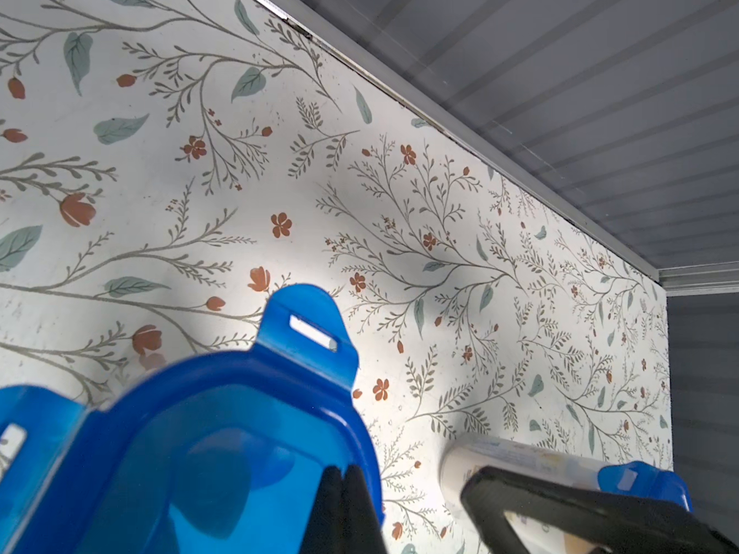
Prompt: What's the distance to point 635,474 from the camera position (centimetres)? No need to be exact. Number only.
Response: 23

Prompt: What's the distance to point 608,123 from the camera position (centimetres)? No need to be exact. Number only.
Response: 40

Prompt: What's the distance to point 716,476 from the camera position (centimetres)? No need to be exact. Number only.
Response: 63

